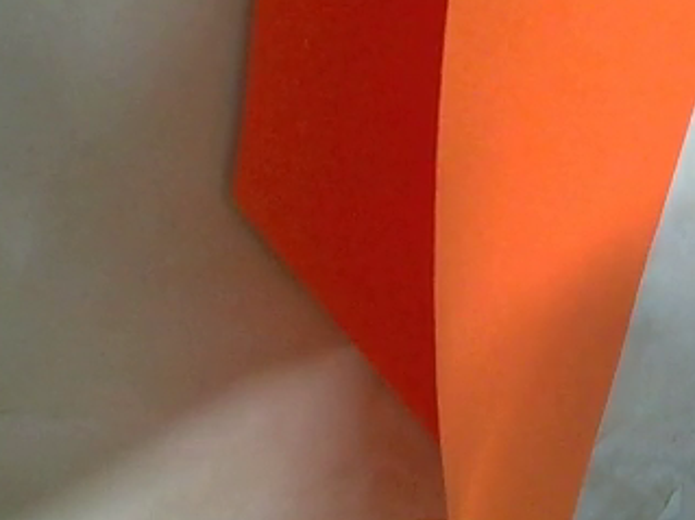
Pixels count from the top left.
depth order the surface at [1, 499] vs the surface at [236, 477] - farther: the surface at [236, 477]
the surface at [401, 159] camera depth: 8 cm
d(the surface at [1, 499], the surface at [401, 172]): 6 cm
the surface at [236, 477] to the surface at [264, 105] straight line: 5 cm
